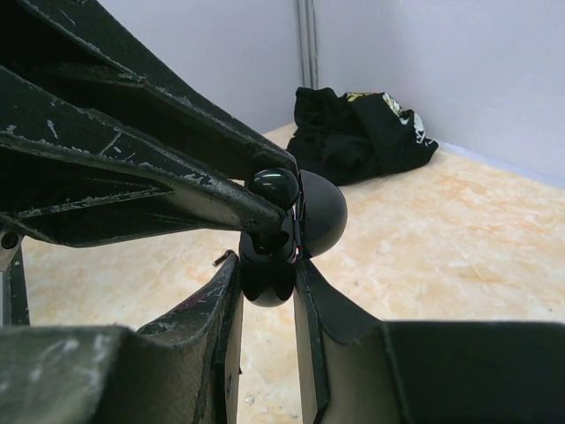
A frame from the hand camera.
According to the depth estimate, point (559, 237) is 44 cm from the camera.
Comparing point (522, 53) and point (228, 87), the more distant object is point (228, 87).
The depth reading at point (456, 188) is 55 cm.
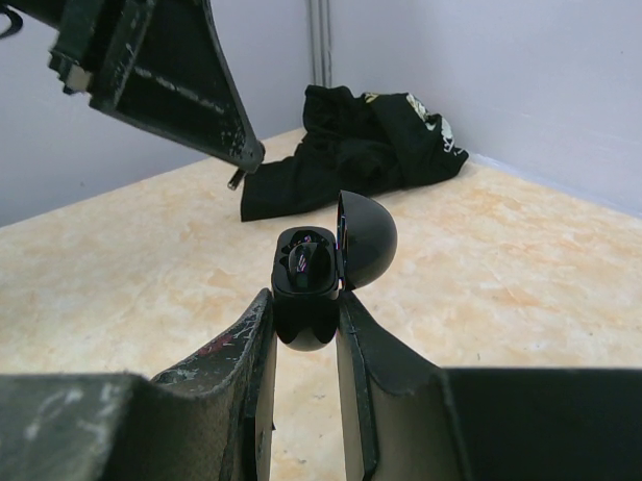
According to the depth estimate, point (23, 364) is 38 cm from the camera.
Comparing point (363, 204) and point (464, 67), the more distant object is point (464, 67).
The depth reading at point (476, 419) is 3 cm.
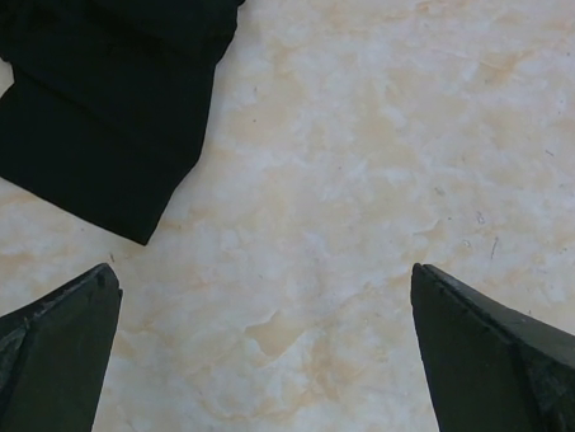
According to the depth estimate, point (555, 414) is 8 cm from the camera.
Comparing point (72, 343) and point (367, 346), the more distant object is point (367, 346).
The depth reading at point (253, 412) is 34 cm.
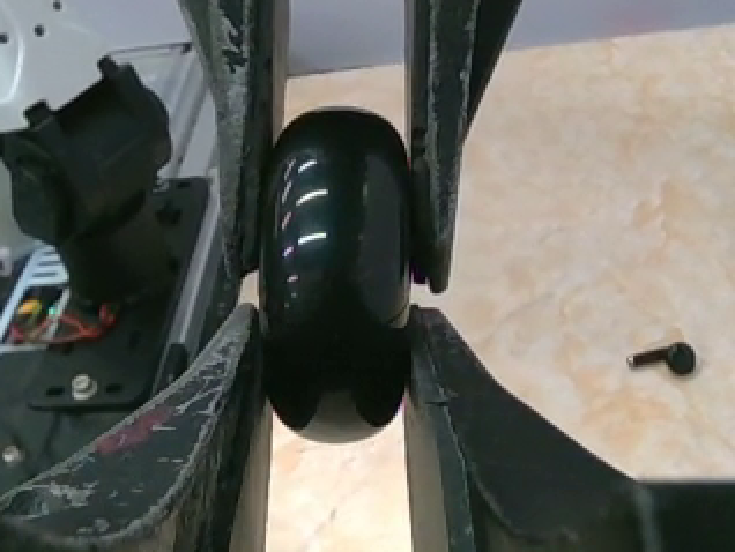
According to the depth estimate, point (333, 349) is 12 cm from the camera.
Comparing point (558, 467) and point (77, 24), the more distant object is point (77, 24).
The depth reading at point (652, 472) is 43 cm.
